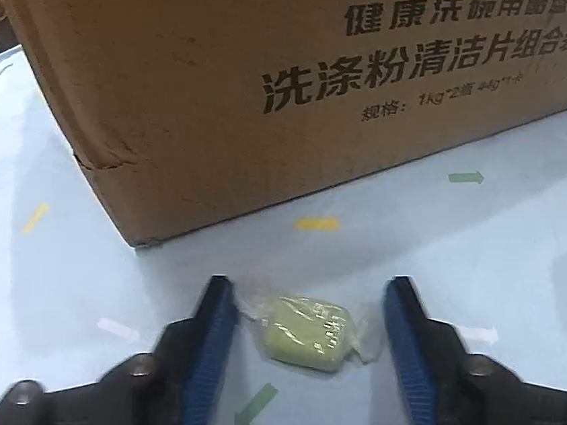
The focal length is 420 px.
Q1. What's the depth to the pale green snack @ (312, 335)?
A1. Approximately 0.109 meters.

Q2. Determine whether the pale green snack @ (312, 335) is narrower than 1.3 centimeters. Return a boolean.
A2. False

